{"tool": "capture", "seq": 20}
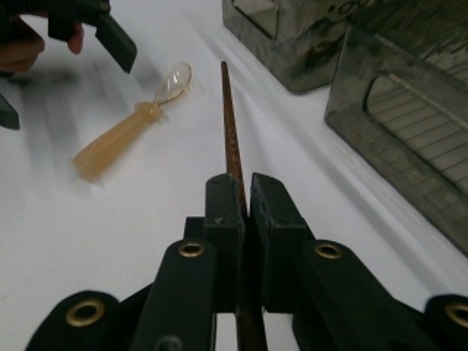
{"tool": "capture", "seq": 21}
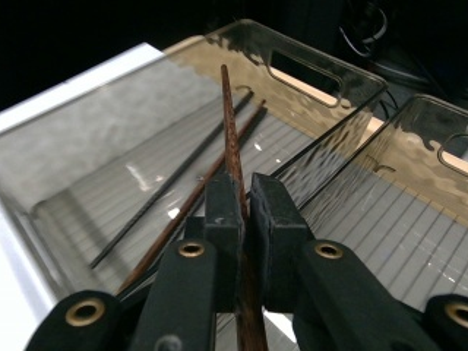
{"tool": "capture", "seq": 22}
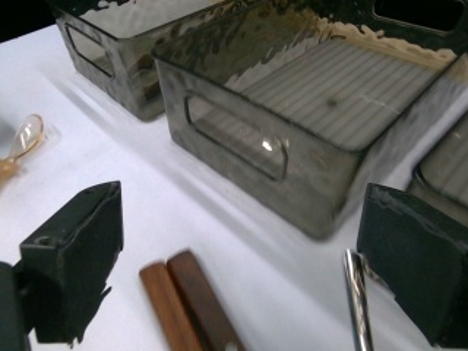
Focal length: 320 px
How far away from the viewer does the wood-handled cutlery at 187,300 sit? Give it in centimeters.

16.3

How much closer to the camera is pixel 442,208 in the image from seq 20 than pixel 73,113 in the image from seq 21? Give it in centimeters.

6.2

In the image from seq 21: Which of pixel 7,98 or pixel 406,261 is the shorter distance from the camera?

pixel 406,261

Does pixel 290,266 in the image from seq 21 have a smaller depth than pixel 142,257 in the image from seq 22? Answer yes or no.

yes

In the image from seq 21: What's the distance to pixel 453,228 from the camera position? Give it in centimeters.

25.3

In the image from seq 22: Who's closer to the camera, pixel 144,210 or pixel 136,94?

pixel 144,210

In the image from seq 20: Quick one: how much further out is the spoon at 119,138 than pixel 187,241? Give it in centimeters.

15.1

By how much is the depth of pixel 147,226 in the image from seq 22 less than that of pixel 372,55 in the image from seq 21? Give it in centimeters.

115.5

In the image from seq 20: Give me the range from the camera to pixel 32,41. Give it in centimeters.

24.6

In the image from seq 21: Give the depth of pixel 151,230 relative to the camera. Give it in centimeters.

24.5

